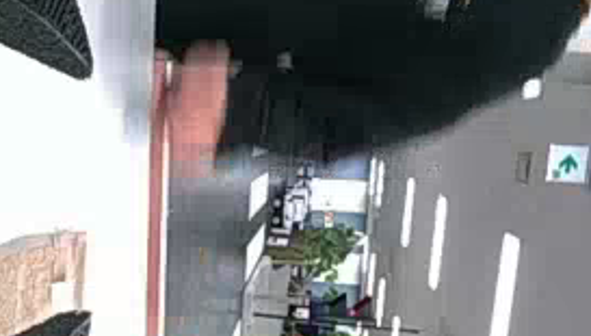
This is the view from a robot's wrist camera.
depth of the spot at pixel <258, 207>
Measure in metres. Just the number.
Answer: 7.60
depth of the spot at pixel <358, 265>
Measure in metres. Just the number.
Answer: 12.58
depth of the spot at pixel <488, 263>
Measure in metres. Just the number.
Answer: 4.57
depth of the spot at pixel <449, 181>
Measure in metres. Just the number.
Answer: 6.23
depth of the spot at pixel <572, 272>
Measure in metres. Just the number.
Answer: 3.07
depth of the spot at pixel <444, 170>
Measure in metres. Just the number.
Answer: 6.51
